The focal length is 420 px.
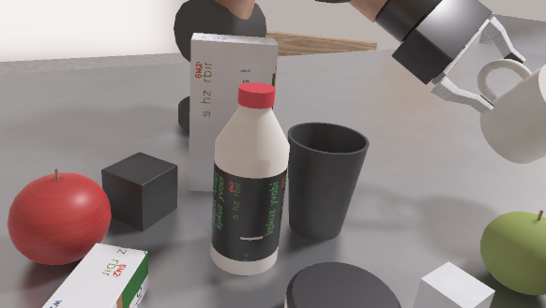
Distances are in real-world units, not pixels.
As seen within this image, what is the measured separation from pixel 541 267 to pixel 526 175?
0.313 m

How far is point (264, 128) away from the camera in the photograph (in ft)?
1.095

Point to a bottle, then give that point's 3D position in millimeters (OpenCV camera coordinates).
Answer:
(249,184), at (-19, 24, 339)

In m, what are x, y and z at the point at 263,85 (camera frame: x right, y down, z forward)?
(-0.008, -0.057, 0.343)

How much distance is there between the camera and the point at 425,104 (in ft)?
2.984

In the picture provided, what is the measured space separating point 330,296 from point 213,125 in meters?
0.228

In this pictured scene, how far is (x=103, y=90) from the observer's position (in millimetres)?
802

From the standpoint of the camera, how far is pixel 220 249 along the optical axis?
0.375m

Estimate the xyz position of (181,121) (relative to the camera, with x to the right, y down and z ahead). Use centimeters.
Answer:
(-14.4, -5.2, 65.7)

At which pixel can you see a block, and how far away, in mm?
(141,190), 399 mm

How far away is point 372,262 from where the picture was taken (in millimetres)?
411

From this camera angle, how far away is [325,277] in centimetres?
33.3

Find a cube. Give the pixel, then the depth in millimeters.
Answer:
(451, 304), 320 millimeters

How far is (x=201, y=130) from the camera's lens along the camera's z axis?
46.5 cm

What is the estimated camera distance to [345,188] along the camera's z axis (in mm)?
406
